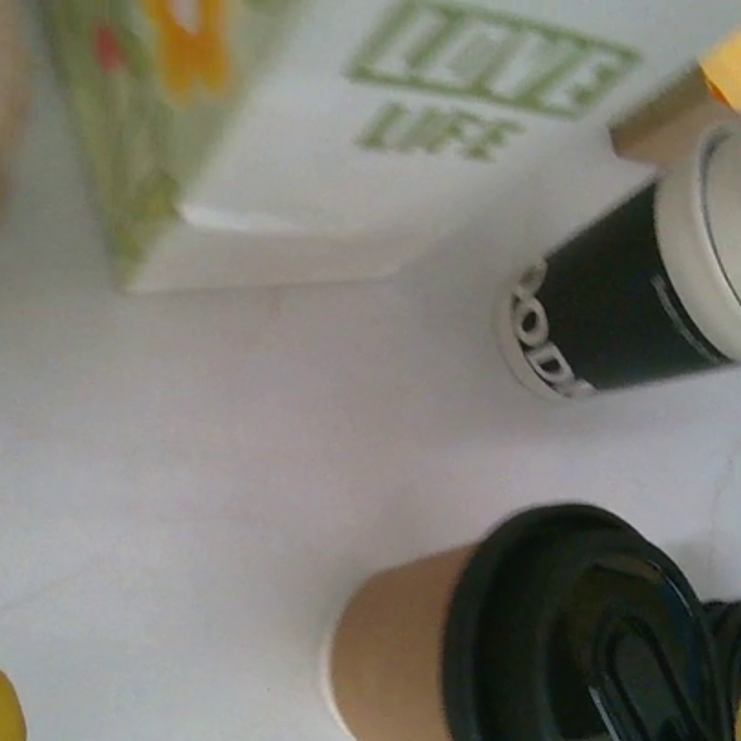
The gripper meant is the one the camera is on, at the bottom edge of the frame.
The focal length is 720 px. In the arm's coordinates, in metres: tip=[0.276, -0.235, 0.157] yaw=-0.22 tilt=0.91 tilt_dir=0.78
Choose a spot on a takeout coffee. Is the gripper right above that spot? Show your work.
Takeout coffee: at (405, 677)
Going straight down, the gripper lands at: (99, 675)
Offset right in the picture ≈ 0.067 m
Offset up in the picture ≈ 0.000 m
Picture right, in the arm's axes = (cos(yaw), sin(yaw)) = (cos(-0.22), sin(-0.22)) = (0.976, -0.218)
Picture up, in the arm's axes = (-sin(yaw), cos(yaw)) = (0.218, 0.976)
Move = offset right × picture right + offset up × picture up = 0.067 × (0.976, -0.218) + 0.000 × (0.218, 0.976) = (0.065, -0.015) m
New position = tip + move = (0.276, -0.235) + (0.065, -0.015) = (0.341, -0.250) m
Length of the move = √(0.065² + (-0.015)²) = 0.067 m
Lined up (within 0.02 m)? 0.067 ≥ 0.02, so no
